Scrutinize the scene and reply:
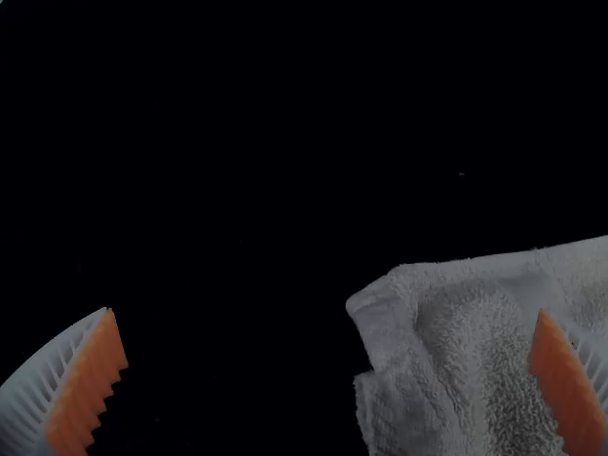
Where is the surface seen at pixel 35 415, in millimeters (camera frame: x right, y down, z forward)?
(-53, 36, 84)

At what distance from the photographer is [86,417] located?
99 millimetres

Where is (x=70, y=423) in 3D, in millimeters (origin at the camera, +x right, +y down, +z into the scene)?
(-48, 39, 91)

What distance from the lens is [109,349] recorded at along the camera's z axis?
0.115 metres

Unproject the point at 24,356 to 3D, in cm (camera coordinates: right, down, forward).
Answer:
(-12.0, 5.3, 19.1)

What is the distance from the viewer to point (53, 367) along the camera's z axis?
0.315ft

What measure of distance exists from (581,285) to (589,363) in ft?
0.361

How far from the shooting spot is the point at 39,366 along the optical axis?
0.309 feet

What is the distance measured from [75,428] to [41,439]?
0.013 metres

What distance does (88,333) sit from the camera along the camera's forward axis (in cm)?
10.9

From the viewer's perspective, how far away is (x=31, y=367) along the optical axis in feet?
0.305

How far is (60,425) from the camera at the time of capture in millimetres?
87

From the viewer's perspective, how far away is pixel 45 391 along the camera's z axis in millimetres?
90

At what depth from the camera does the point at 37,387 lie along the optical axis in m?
0.090
